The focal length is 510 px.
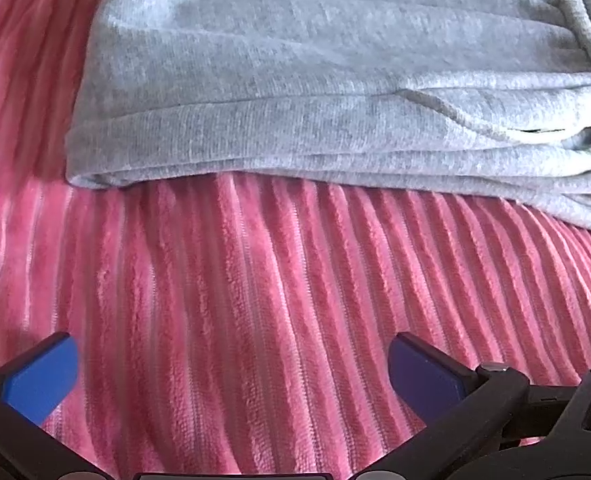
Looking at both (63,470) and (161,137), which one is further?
(161,137)

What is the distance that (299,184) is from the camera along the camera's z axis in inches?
8.45

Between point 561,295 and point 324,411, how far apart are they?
0.406ft

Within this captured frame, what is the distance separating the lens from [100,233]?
0.599 ft

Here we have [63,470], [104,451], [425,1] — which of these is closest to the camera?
[63,470]

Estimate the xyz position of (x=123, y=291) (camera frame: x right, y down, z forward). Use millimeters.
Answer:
(-61, 19, 173)

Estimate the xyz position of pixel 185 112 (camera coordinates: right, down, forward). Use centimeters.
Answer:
(-4.3, -5.1, 19.3)

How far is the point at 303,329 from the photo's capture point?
18.0cm

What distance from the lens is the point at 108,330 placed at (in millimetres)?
164

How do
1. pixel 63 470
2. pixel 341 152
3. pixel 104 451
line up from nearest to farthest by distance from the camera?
pixel 63 470 → pixel 104 451 → pixel 341 152

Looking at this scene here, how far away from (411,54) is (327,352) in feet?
0.483

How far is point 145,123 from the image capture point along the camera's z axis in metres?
0.189

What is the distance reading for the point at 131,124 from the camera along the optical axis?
18.9 cm

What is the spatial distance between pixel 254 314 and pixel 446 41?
0.568 ft

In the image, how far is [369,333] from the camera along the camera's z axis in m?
0.188

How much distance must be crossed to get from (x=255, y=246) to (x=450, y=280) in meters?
0.084

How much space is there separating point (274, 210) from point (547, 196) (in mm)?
144

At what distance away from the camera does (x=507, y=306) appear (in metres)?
0.205

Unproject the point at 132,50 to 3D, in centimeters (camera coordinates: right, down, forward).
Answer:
(-6.8, -8.0, 19.6)

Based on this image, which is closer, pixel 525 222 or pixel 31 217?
pixel 31 217

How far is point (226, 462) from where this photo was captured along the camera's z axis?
15.1 centimetres

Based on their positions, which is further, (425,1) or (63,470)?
(425,1)
